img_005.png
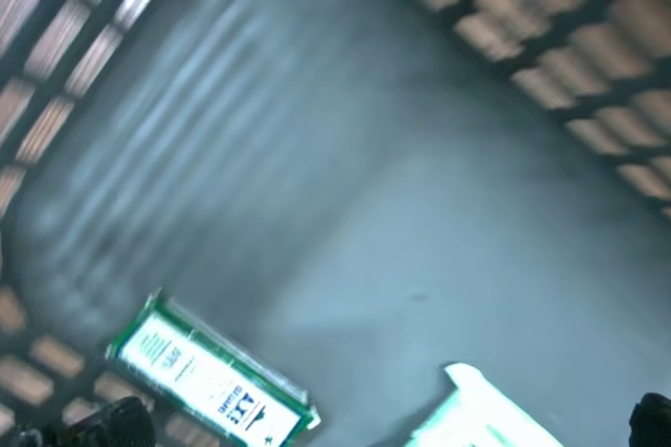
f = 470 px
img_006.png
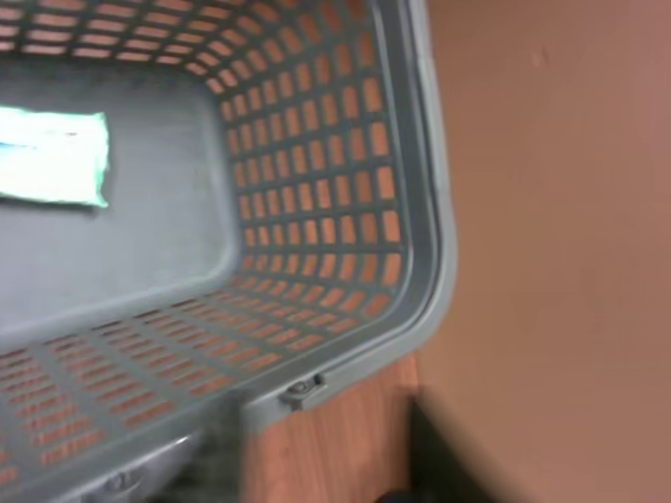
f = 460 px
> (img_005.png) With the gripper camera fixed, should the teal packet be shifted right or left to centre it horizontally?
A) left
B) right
B)
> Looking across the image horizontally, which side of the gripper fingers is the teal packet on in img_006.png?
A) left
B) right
A)
